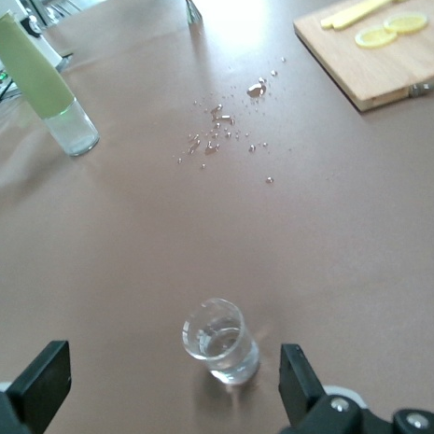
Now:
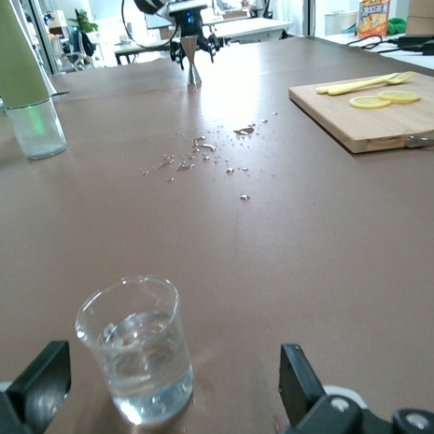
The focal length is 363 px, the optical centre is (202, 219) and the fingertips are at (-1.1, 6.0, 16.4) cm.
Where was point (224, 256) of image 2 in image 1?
[262, 245]
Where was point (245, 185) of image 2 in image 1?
[268, 164]
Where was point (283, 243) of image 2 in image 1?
[306, 226]
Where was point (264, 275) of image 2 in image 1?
[295, 260]
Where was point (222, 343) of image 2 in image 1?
[272, 321]
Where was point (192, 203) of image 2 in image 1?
[227, 191]
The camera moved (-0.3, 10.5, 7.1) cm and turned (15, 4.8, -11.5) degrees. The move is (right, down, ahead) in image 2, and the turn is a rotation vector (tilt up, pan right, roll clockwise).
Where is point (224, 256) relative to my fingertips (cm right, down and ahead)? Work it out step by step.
Same point in image 1: (262, 245)
Lens distortion: small
Without the rotation = (262, 245) rotated by (-15, -4.8, 11.5) degrees = (217, 353)
Disparity in y = 353 - 256 = 97 px
Pixels from centre = 353 - 219 = 134 px
Depth = (focal length * move down - pixels from centre * move ahead) / disparity = (363 * 10.5 - 134 * 7.1) / 97 = (3811.5 - 951.4) / 97 = 2860.1 / 97 = 29.5 cm
Right of the camera = (x - centre x) * depth / focal length = (224 - 202) * 29.5 / 363 = 1.8 cm
Down from the camera = (y - centre y) * depth / focal length = (256 - 219) * 29.5 / 363 = 3.0 cm
Offset = (right, down, depth) - fingertips = (1.8, 3.0, 29.5) - (-1.1, 6.0, 16.4) = (2.9, -3.0, 13.1) cm
Between the fingers? no
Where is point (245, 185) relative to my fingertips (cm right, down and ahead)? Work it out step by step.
Same point in image 1: (268, 164)
Lens distortion: small
Without the rotation = (268, 164) rotated by (-15, -4.8, 11.5) degrees = (237, 270)
Disparity in y = 270 - 185 = 85 px
Pixels from centre = 270 - 219 = 51 px
Depth = (focal length * move down - pixels from centre * move ahead) / disparity = (363 * 10.5 - 51 * 7.1) / 85 = (3811.5 - 362.1) / 85 = 3449.4 / 85 = 40.6 cm
Right of the camera = (x - centre x) * depth / focal length = (245 - 202) * 40.6 / 363 = 4.8 cm
Down from the camera = (y - centre y) * depth / focal length = (185 - 219) * 40.6 / 363 = -3.8 cm
Offset = (right, down, depth) - fingertips = (4.8, -3.8, 40.6) - (-1.1, 6.0, 16.4) = (5.9, -9.8, 24.2) cm
Between the fingers? no
